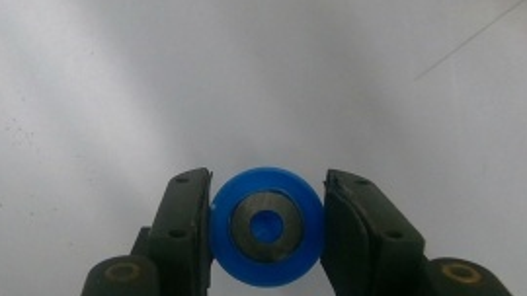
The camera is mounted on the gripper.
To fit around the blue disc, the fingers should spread 24 mm.
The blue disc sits 88 mm from the camera.
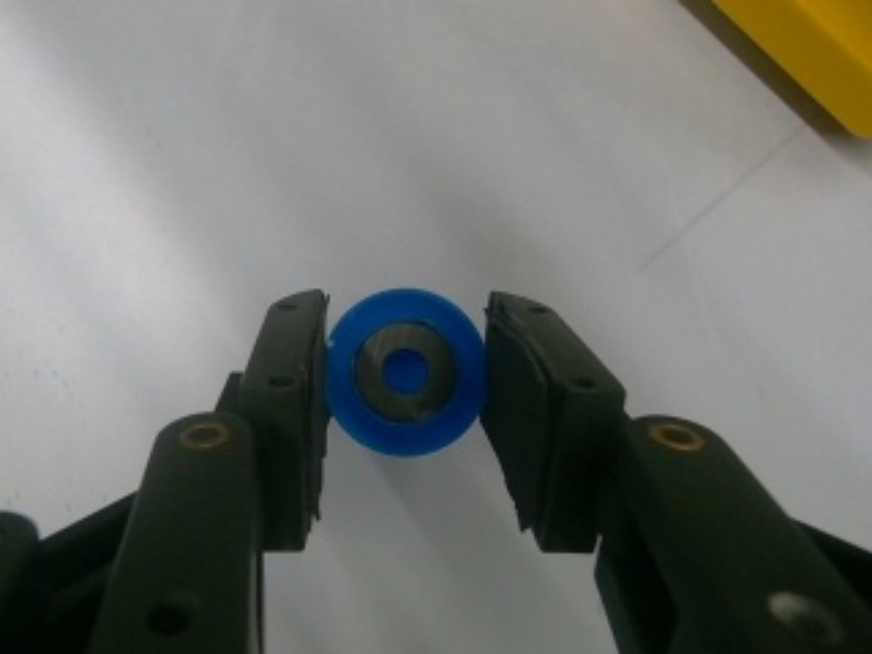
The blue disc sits 88 mm from the camera.
